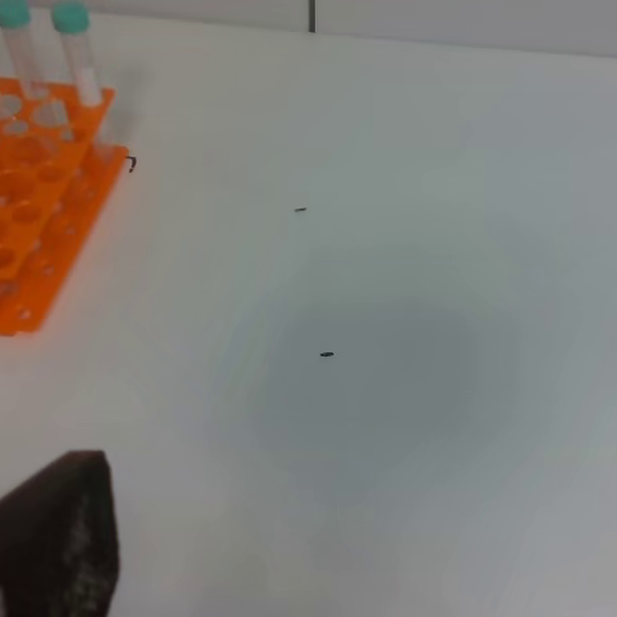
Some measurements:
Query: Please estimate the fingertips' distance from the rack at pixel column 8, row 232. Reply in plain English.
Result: That's about 39.4 centimetres.
